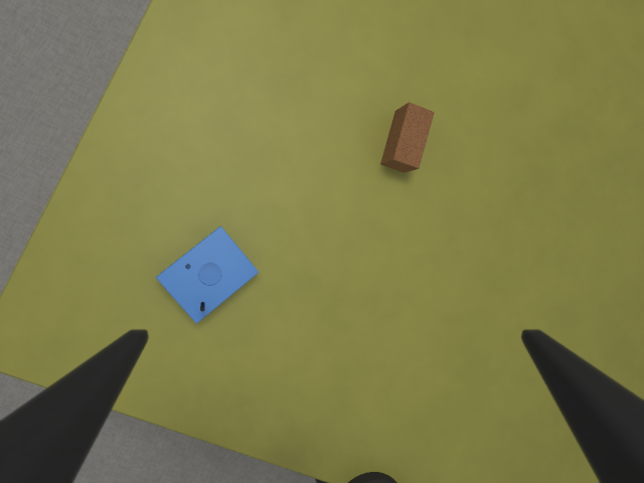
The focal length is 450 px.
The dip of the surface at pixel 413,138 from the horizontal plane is 0 degrees.
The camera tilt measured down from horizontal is 76 degrees.
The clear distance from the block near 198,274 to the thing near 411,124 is 19 cm.
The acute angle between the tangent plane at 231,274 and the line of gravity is 90 degrees.
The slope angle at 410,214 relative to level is 0 degrees.
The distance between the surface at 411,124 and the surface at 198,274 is 28 cm.
